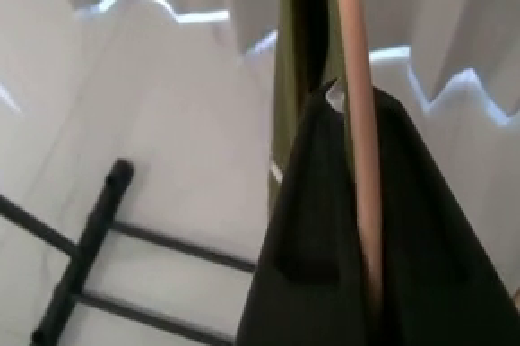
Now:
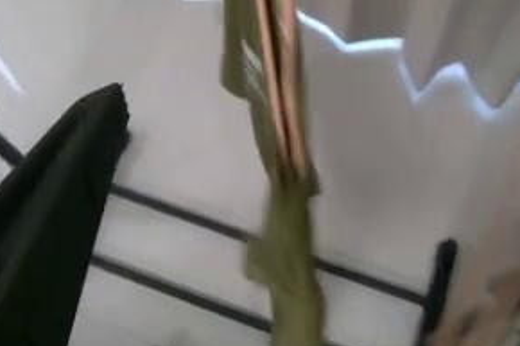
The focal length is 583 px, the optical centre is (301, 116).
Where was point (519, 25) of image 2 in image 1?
out of view
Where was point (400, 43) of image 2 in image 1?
[407, 52]
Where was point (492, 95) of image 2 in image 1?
[507, 102]
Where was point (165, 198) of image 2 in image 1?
[173, 232]
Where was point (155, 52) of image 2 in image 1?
[153, 78]
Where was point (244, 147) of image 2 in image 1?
[252, 173]
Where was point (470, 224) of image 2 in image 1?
[493, 241]
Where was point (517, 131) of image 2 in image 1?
out of view
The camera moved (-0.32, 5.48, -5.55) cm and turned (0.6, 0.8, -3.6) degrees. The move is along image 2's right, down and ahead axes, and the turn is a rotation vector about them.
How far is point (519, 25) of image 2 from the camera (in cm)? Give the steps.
In image 1: out of view, so can't triangulate
Estimated depth: about 108.2 cm
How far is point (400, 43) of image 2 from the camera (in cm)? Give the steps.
In image 1: (407, 52)
Lens distortion: small
Corrected for the turn = (407, 52) rotated by (-0.6, -0.8, 3.6) degrees = (402, 65)
Disparity in y = 65 - 43 = 22 px
Pixels from centre = 65 - 116 = -51 px
Depth = (focal length * move down - pixels from centre * move ahead) / disparity = (583 * 5.48 - (-51) * (-5.55)) / 22 = (3194.84 - 283.05) / 22 = 2911.79 / 22 = 132.4 cm
